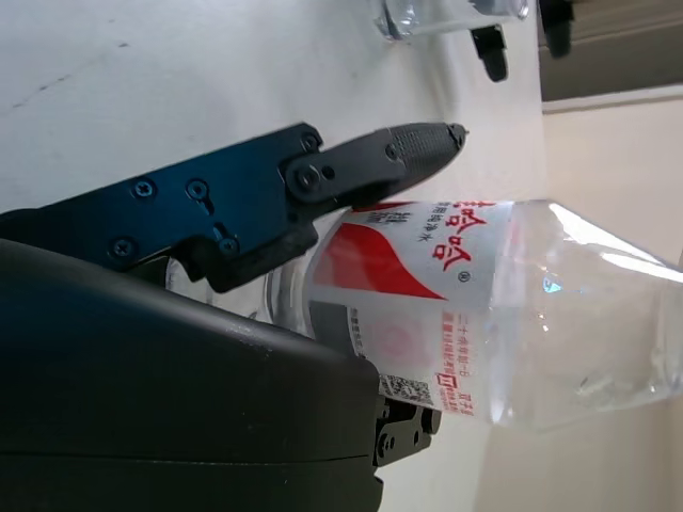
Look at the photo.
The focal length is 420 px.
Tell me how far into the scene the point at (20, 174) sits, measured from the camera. 11.1 cm
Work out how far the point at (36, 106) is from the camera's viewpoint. 11.4 cm
